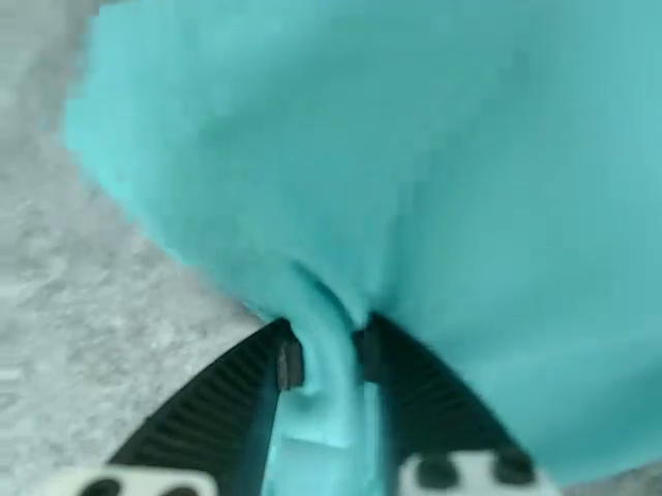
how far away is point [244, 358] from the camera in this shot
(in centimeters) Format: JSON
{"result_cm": 11.1}
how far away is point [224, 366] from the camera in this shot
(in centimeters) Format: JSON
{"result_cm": 10.7}
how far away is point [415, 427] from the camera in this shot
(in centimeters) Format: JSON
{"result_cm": 8.8}
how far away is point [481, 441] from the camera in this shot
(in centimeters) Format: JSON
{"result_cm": 8.2}
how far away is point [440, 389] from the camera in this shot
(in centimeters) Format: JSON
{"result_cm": 9.9}
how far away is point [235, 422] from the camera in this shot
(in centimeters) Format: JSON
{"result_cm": 9.2}
